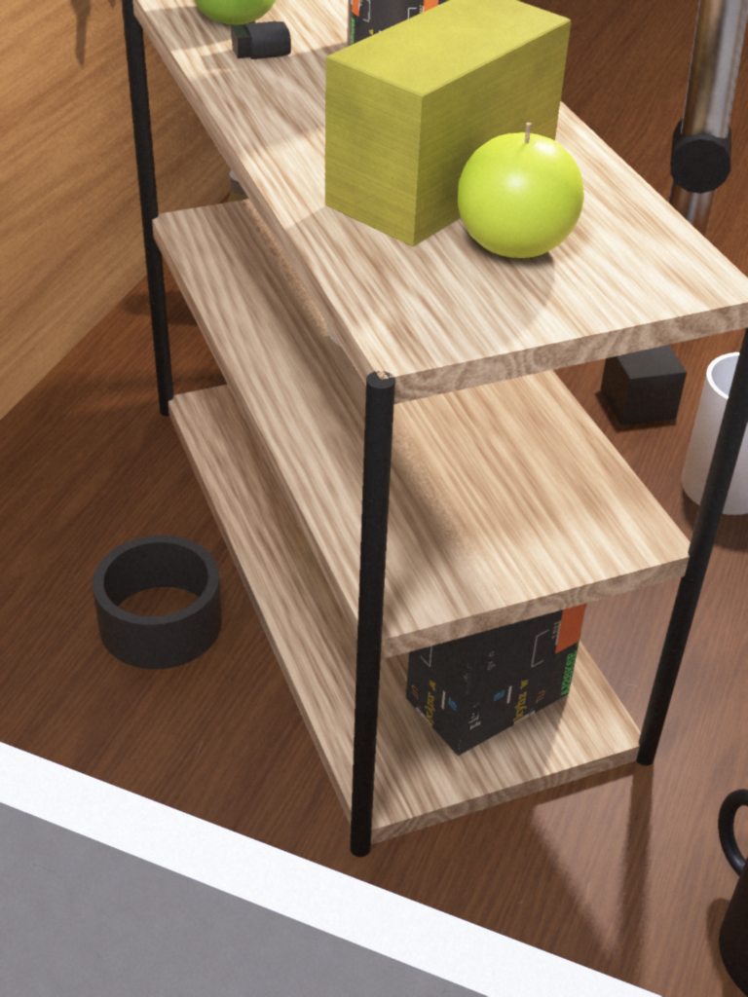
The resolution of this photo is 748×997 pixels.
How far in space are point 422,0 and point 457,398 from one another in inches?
10.01

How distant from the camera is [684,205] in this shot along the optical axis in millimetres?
1245

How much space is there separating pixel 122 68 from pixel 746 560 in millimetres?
760

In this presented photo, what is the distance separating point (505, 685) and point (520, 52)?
16.05 inches

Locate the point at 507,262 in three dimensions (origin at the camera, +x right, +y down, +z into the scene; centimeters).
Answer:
(7.0, -12.3, 71.1)

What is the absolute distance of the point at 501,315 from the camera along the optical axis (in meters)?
0.674

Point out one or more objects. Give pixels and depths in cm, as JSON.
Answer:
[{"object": "plug", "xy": [261, 40], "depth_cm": 87.0}, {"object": "block", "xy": [644, 385], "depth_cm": 119.7}]

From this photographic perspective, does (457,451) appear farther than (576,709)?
No

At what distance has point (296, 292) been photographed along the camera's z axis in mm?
1010

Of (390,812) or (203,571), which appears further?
(203,571)

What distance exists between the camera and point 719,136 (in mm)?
1199

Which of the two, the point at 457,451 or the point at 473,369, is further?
the point at 457,451

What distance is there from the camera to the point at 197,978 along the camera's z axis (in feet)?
1.522

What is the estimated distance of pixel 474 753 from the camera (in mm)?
928

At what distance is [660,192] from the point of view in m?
1.539

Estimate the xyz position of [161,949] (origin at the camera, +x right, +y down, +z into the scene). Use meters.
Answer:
(-0.072, 0.153, 0.461)

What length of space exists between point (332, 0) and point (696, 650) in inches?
21.35

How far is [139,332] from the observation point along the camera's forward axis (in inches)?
51.43
